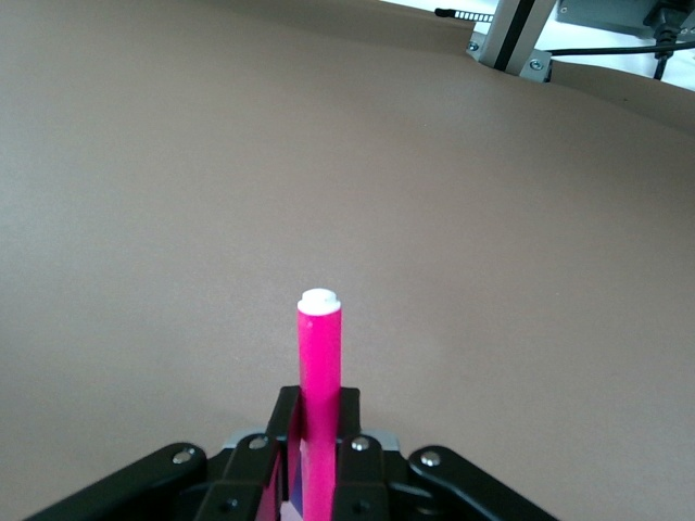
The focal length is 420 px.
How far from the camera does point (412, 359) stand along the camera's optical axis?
29.3 centimetres

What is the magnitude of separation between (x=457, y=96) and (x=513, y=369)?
243mm

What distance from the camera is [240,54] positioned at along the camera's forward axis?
401 mm

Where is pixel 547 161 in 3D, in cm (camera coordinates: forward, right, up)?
(35.2, 16.7, 8.5)

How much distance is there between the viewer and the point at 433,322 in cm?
30.2

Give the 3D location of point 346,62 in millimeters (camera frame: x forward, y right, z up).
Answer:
(398, -3, 190)

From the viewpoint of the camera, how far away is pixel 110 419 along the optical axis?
11.05 inches

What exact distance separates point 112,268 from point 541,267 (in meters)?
0.33

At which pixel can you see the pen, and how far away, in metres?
[319,369], 0.139 metres

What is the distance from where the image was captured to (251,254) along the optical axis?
324 mm

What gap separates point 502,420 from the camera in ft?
0.91

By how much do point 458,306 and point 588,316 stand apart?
9.4 cm

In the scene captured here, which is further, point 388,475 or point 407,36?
point 407,36

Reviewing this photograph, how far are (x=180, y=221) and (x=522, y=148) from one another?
0.29 meters

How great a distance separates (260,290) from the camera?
1.028 feet

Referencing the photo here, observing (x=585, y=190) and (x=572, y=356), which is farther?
(x=585, y=190)

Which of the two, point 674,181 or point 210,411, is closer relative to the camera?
point 210,411

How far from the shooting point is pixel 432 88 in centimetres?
38.4
